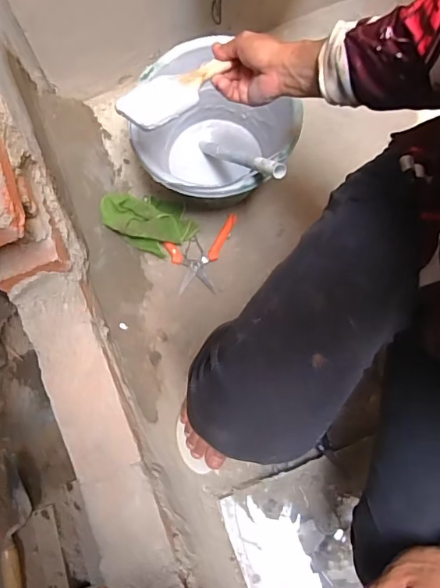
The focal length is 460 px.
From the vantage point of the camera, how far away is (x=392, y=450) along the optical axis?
1.840 feet

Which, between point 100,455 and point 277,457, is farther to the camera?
point 100,455

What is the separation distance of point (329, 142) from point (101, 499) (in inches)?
29.35

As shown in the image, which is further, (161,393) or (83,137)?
(83,137)

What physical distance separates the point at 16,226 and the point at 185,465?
1.523ft

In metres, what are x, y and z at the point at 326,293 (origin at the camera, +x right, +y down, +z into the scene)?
(0.089, 0.000, 0.391)

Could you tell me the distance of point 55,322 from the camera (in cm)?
67.5

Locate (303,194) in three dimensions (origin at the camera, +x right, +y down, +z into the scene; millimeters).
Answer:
(159, -189, 904)

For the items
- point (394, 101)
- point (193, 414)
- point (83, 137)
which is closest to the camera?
point (193, 414)

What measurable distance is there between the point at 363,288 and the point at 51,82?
76.7cm

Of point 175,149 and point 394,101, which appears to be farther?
point 175,149

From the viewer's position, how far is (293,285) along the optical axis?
38.9cm

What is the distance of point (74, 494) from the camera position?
81.7 centimetres

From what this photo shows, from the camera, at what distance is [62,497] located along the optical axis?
81.6 centimetres

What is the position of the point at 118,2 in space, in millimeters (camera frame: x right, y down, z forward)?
(-172, -488, 805)

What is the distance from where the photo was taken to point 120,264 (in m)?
0.824

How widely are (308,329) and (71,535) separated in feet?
2.277

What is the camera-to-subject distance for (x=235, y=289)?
860 mm

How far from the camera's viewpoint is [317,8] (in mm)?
1003

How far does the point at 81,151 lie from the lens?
89.1cm

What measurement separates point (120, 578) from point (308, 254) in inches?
19.57

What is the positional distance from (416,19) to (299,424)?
387mm

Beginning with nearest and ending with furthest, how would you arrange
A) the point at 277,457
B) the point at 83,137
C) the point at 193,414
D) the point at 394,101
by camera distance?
the point at 277,457 < the point at 193,414 < the point at 394,101 < the point at 83,137
